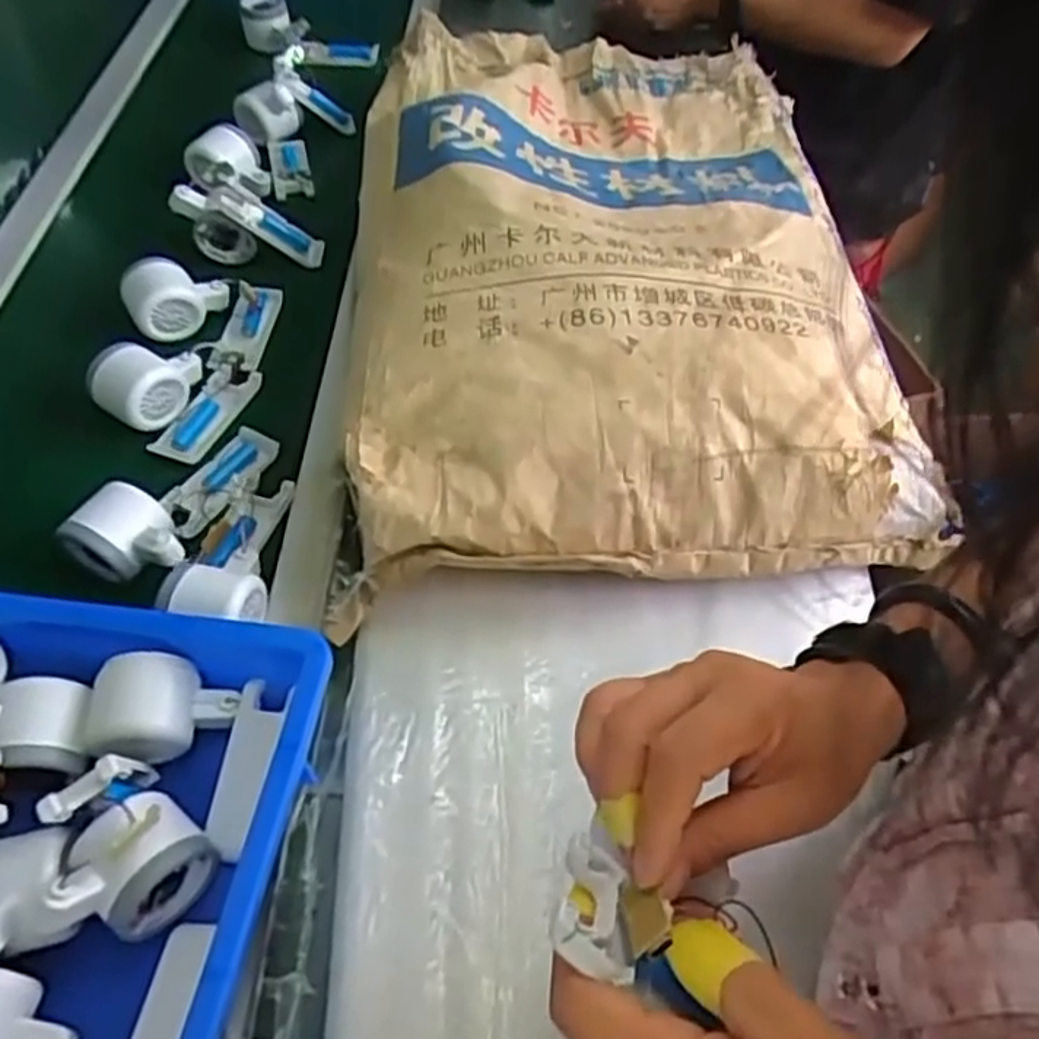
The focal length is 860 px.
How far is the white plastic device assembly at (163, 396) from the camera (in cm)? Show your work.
Edges: (107, 347), (218, 441)
Actual span ≈ 11.9 cm
Span in pixels = √((218 − 107)² + (441 − 347)²) = 145 px
Distance from the camera = focal length × actual span / span in pixels = 860 × 11.9 / 145 = 70.6 cm
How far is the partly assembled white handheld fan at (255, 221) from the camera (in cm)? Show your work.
Edges: (173, 187), (319, 267)
Actual span ≈ 16.1 cm
Span in pixels = √((319 − 173)² + (267 − 187)²) = 166 px
Distance from the camera = focal length × actual span / span in pixels = 860 × 16.1 / 166 = 83.4 cm
